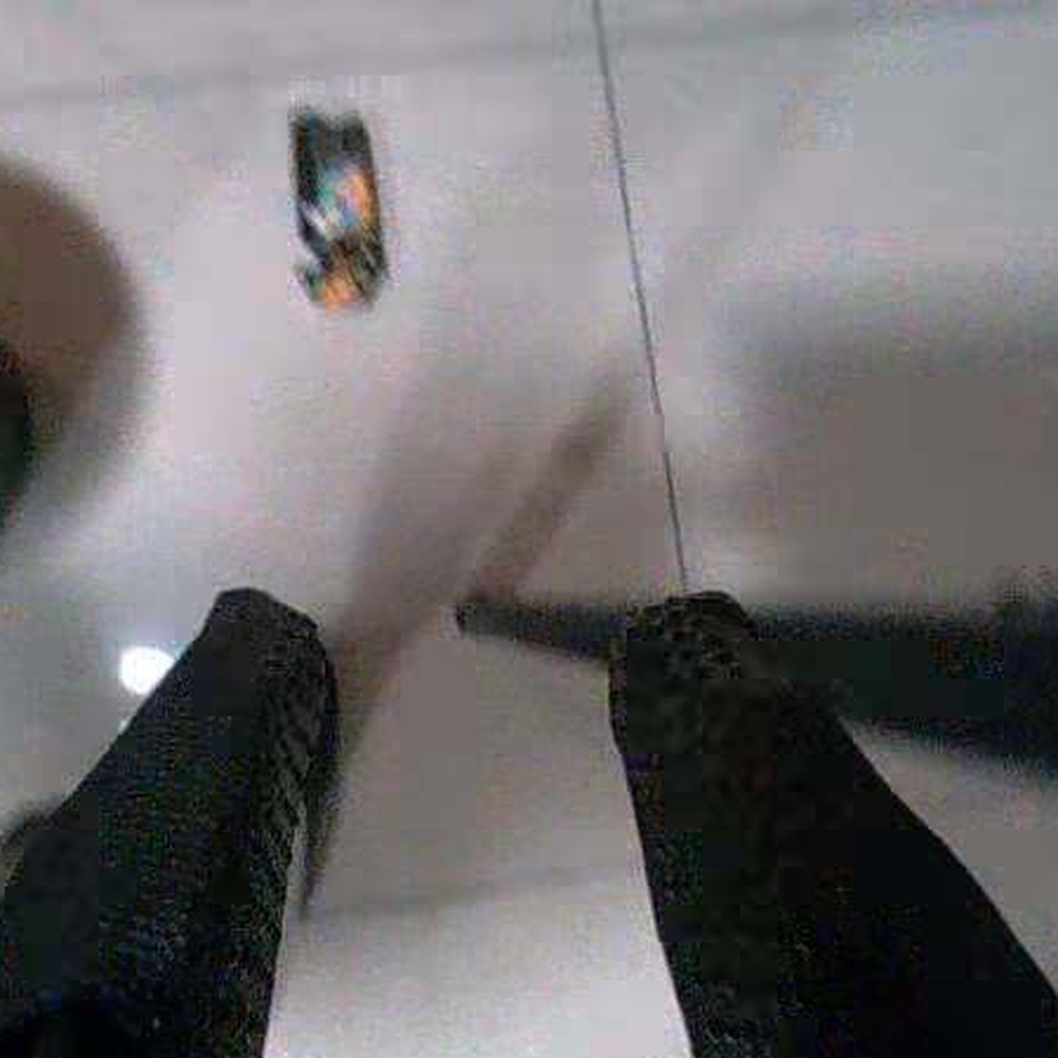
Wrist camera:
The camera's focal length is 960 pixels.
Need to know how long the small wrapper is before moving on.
about 12.6 cm

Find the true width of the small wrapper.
about 5.4 cm

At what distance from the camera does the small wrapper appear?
about 60.6 cm

